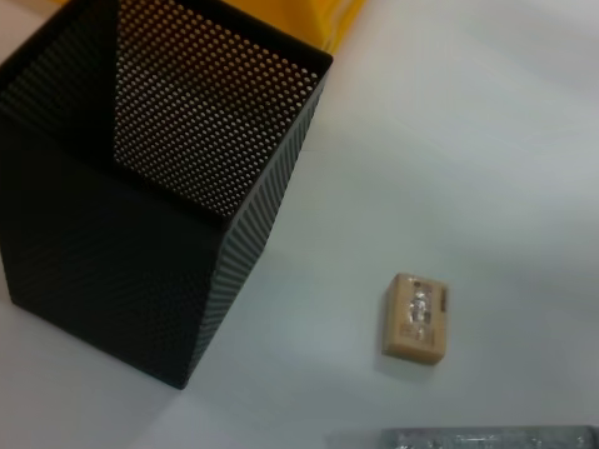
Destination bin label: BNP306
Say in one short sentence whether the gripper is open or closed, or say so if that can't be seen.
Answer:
I can't tell, because no gripper can be clearly seen in the photo.
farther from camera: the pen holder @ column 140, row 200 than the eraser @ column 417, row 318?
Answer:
No
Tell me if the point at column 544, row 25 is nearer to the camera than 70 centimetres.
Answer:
Yes
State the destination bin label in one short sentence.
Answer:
The destination bin label is BNP306.
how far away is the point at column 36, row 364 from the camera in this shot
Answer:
About 27 centimetres
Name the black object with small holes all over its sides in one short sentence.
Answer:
It is a black mesh pen holder.
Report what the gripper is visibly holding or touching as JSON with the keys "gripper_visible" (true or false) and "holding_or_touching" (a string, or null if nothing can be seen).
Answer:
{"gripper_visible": false, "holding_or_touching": null}
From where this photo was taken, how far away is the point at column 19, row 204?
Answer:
About 22 centimetres
